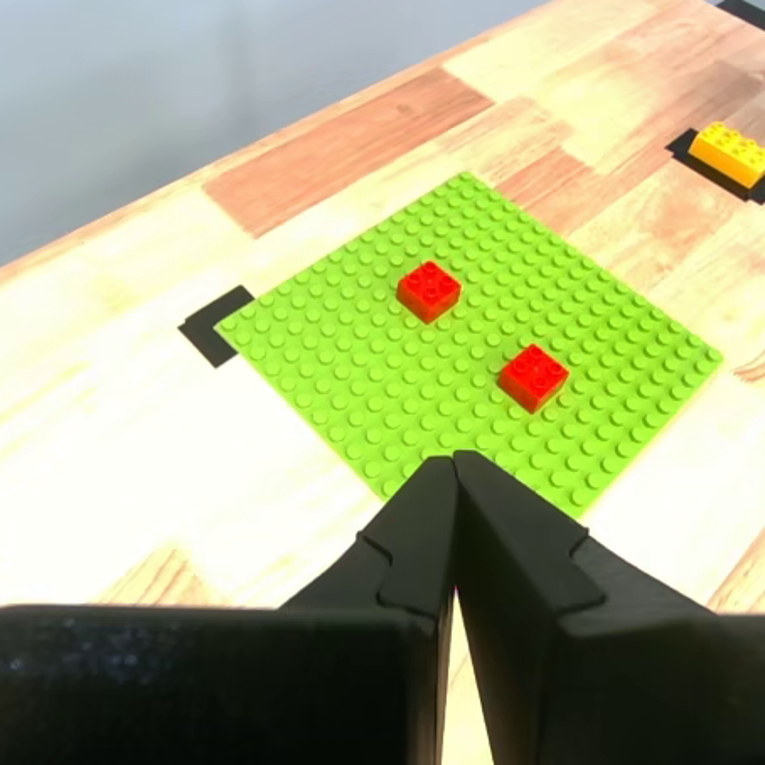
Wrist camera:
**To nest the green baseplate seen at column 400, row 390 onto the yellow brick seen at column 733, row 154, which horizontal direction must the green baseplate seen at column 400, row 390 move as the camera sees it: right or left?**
Right.

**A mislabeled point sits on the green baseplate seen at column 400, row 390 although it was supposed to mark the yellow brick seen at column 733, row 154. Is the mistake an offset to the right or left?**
Left.

